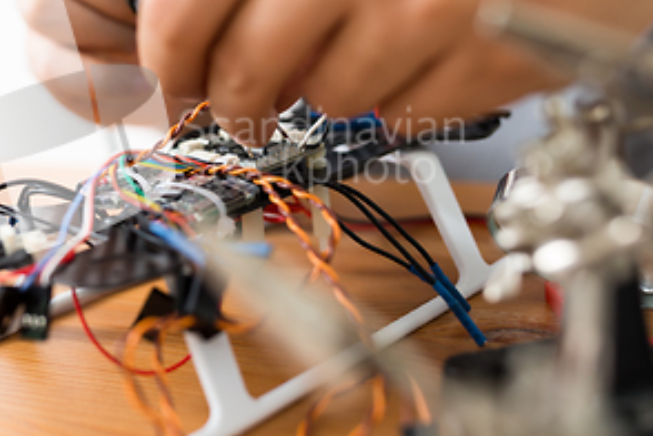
Is the distance from the camera to the black wire @ (392, 223) smaller than the distance from the camera to the white wire @ (78, 239)? -> nope
closer one? the red wire @ (109, 352) / pixel (627, 58) -> pixel (627, 58)
Judging from the image, how far is the red wire @ (109, 352) from the black wire @ (392, 223) in cm? Leave out the unit. -> 11
Can you tell me which is farther away, pixel (627, 316) or pixel (83, 85)? -> pixel (83, 85)
Distance, pixel (83, 85) to the white wire @ (78, 239) in cm? Leave out the unit. -> 10
